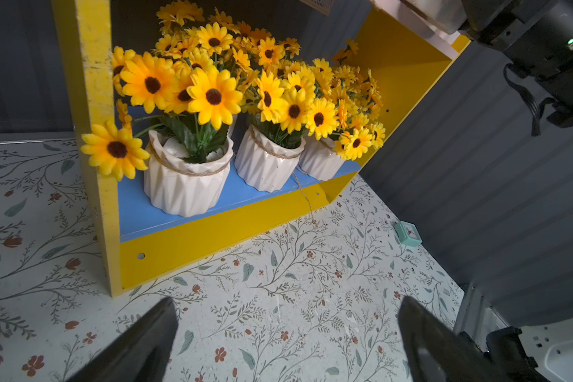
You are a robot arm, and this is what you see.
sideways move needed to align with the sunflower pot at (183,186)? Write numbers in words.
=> Ten centimetres left
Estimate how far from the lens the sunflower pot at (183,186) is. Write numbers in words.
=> Twenty-three centimetres
